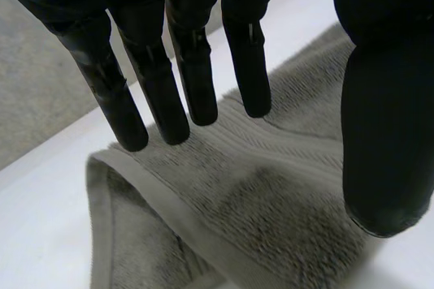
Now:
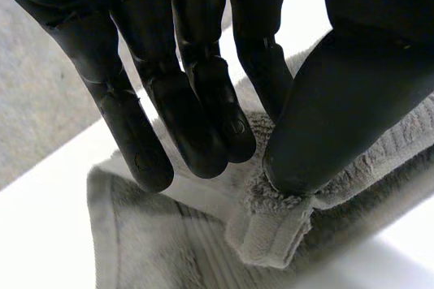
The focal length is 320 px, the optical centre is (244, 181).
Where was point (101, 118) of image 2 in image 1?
[97, 107]
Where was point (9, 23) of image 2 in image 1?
[10, 10]
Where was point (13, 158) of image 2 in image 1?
[10, 142]
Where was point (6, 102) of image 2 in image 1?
[4, 87]
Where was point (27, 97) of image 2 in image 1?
[25, 83]
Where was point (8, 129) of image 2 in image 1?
[6, 114]
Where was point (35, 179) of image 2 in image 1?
[31, 163]
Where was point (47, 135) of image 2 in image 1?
[44, 121]
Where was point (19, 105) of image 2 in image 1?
[18, 90]
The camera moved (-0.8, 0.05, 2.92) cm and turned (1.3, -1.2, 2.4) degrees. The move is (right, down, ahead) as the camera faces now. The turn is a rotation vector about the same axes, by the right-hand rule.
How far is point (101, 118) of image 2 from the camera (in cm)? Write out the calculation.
Same point in image 1: (97, 107)
Lens distortion: small
With the camera's turn undone = (97, 107) rotated by (-1.3, 1.2, -2.4) degrees = (103, 121)
Shift in y = 121 - 118 = 3 px, too small to triangulate
Estimated depth ~ 64.0 cm
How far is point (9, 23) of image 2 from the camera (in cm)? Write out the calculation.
Same point in image 1: (10, 10)
Lens distortion: small
With the camera's turn undone = (10, 10) rotated by (-1.3, 1.2, -2.4) degrees = (16, 31)
Shift in y = 31 - 23 = 8 px, too small to triangulate
Estimated depth ~ 53.1 cm
